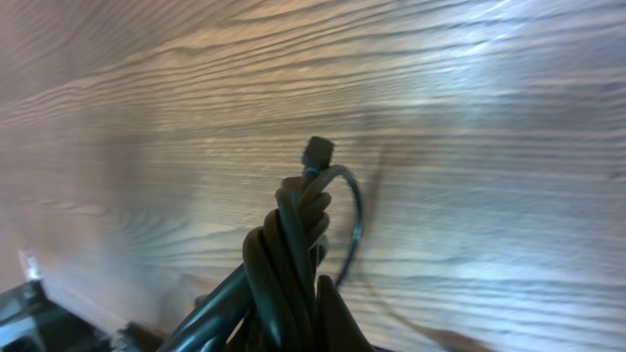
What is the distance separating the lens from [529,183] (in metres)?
0.155

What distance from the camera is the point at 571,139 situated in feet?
0.462

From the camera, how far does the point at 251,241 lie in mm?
83

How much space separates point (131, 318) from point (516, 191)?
55.0 centimetres

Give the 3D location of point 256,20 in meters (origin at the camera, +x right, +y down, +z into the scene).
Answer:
(-0.036, -0.102, 0.209)

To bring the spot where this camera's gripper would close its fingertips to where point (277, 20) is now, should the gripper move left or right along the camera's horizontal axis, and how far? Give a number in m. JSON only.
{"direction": "left", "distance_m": 0.021}

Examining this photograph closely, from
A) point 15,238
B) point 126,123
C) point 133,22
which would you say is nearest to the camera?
point 133,22

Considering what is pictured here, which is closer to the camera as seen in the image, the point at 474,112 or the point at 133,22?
the point at 474,112

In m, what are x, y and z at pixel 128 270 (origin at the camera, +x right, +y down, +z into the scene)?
(-0.255, 0.135, 0.443)

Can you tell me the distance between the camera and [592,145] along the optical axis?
5.43 inches

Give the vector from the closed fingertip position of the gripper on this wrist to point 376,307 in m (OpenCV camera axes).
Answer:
(0.048, 0.062, 0.134)

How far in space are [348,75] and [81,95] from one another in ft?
1.114

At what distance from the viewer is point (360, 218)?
8.39 inches

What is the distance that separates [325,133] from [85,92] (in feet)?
1.023

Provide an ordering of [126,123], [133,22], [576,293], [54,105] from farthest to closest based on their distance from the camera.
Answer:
[54,105]
[126,123]
[133,22]
[576,293]

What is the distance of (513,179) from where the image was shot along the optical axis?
158 mm

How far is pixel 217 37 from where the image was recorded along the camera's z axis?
0.761 ft

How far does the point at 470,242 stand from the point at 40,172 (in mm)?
629

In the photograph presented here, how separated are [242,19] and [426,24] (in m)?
0.123

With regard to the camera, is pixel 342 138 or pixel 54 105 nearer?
pixel 342 138

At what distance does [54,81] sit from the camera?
391 millimetres

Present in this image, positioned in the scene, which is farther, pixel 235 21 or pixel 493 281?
pixel 235 21

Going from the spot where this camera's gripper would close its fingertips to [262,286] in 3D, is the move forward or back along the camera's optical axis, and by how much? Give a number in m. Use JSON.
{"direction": "back", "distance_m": 0.022}

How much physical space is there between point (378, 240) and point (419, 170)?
57mm

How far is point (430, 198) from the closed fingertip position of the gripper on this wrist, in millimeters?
114

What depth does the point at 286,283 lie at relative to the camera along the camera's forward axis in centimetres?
7.7

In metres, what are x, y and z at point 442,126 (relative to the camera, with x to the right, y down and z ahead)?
(0.070, -0.025, 0.168)
